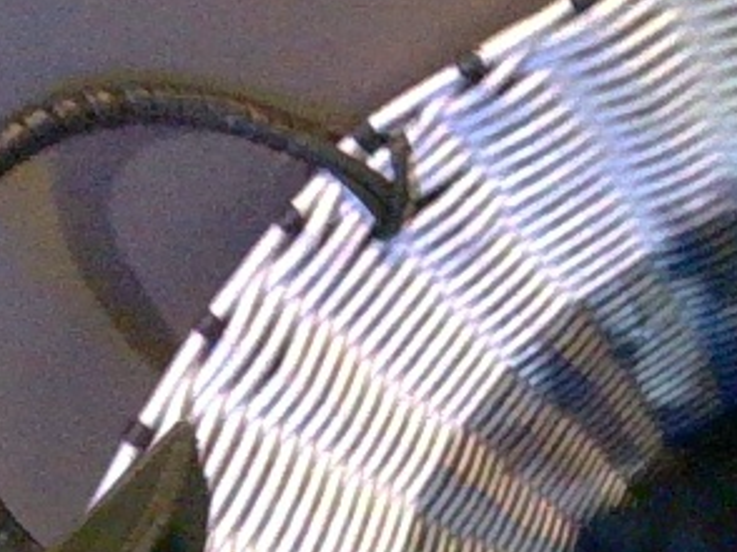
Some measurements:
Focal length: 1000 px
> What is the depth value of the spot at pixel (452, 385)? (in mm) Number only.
323
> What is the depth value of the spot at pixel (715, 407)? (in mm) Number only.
364
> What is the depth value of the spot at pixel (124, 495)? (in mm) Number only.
91
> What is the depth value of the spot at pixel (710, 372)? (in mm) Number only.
351
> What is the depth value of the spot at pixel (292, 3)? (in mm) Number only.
255
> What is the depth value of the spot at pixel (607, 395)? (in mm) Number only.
349
